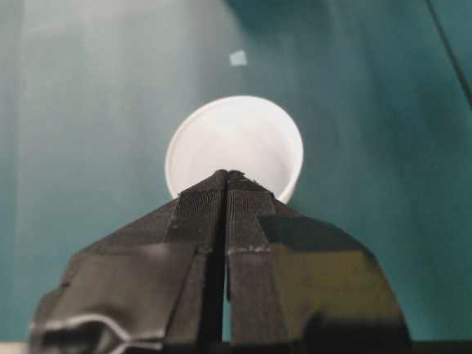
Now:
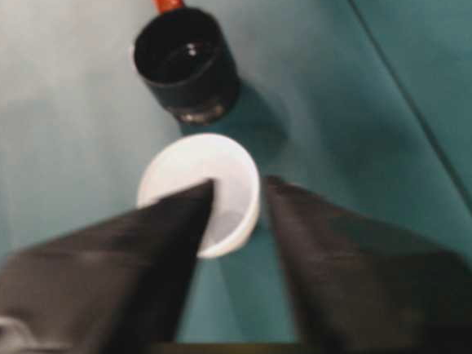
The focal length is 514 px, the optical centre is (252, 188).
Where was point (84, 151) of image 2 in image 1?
[109, 96]
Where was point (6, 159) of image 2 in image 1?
[25, 92]
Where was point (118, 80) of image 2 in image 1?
[157, 27]
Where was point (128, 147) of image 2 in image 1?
[157, 99]
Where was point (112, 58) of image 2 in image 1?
[153, 3]
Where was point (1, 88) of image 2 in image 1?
[30, 16]
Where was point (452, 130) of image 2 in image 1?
out of view
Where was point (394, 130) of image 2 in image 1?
[449, 127]
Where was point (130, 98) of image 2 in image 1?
[167, 48]
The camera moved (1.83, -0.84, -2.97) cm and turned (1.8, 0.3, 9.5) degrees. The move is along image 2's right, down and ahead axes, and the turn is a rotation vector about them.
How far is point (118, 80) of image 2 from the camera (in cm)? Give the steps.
In image 1: (157, 27)
Lens distortion: small
Without the rotation = (157, 27) rotated by (-1.8, -0.3, -9.5) degrees = (131, 62)
Parallax in y = 62 - 80 = -18 px
Pixels from centre = 62 - 188 = -126 px
Depth = (focal length × move down - pixels from centre × move ahead) / parallax = (514 × (-0.84) - (-126) × (-2.97)) / (-18) = (-431.76 - 374.22) / (-18) = -805.98 / (-18) = 44.8 cm
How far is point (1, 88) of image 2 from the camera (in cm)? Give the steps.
In image 1: (30, 16)
Lens distortion: small
Without the rotation = (30, 16) rotated by (-1.8, -0.3, -9.5) degrees = (5, 72)
Parallax in y = 72 - 88 = -16 px
Pixels from centre = 72 - 188 = -116 px
Depth = (focal length × move down - pixels from centre × move ahead) / parallax = (514 × (-0.84) - (-116) × (-2.97)) / (-16) = (-431.76 - 344.52) / (-16) = -776.28 / (-16) = 48.5 cm
